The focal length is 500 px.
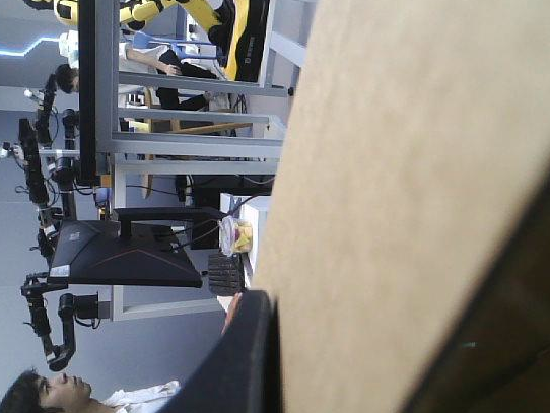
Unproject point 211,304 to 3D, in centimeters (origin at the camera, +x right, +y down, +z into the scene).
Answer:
(-36.1, 56.2, 288.0)

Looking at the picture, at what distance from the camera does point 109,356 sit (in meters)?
3.206

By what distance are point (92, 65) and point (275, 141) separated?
102.8cm

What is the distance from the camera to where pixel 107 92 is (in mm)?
1718

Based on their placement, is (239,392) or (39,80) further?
(39,80)

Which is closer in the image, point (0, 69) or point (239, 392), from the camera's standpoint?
point (239, 392)

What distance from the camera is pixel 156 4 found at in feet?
10.885

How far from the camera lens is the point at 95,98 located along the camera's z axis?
1.701 meters

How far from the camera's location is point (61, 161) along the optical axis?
87.33 inches

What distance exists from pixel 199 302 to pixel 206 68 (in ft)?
6.301

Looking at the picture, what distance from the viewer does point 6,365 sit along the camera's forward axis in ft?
9.418

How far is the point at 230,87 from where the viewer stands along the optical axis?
3442 mm

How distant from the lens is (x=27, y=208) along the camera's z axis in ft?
12.785

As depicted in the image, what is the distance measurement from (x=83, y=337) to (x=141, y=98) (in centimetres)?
166.3

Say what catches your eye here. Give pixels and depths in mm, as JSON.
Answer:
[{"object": "black monitor", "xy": [121, 256], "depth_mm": 1533}]

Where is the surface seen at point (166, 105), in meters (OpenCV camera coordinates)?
(-0.778, -0.733, 3.612)

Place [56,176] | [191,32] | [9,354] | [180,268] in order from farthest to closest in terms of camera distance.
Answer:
[191,32] → [9,354] → [56,176] → [180,268]

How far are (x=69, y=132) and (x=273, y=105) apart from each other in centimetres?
149.6
